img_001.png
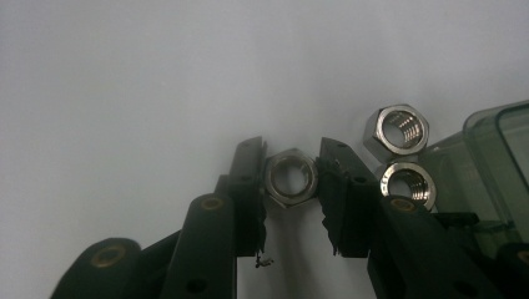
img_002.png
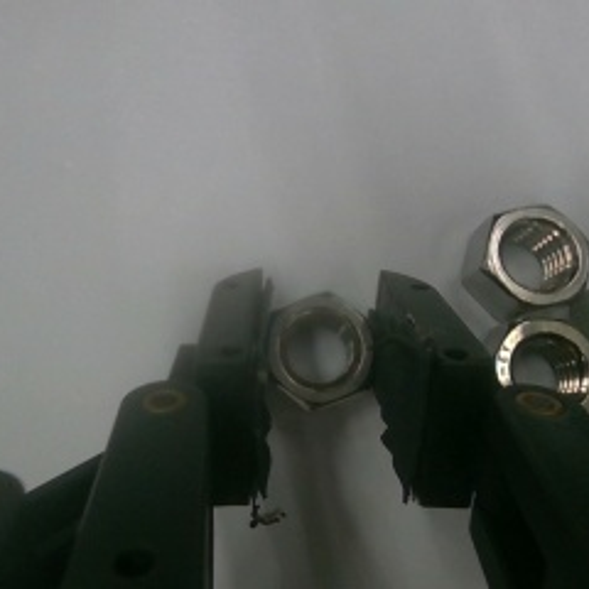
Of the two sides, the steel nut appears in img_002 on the right.
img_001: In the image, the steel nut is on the right.
